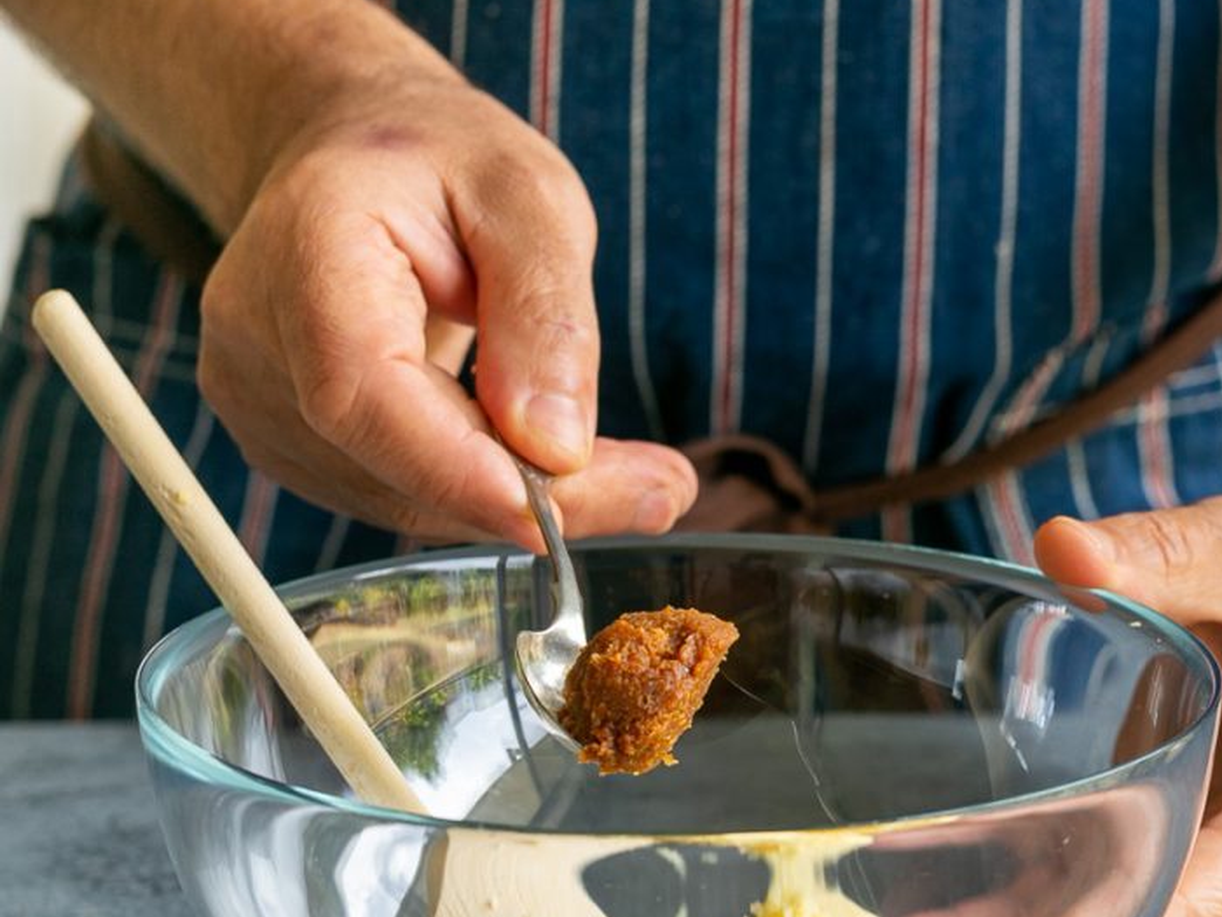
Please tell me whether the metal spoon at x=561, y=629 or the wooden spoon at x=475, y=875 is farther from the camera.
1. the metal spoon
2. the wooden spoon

1. the metal spoon

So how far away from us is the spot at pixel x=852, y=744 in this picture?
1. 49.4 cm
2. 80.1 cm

2. 80.1 cm

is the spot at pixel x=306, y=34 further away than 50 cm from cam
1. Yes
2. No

1. Yes

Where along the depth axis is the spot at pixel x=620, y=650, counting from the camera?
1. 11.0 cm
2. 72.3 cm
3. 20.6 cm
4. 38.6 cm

2. 72.3 cm

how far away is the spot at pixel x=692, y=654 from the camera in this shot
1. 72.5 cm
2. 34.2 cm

1. 72.5 cm

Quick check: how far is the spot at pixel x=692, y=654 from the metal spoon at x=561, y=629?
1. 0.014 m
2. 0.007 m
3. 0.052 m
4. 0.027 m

3. 0.052 m

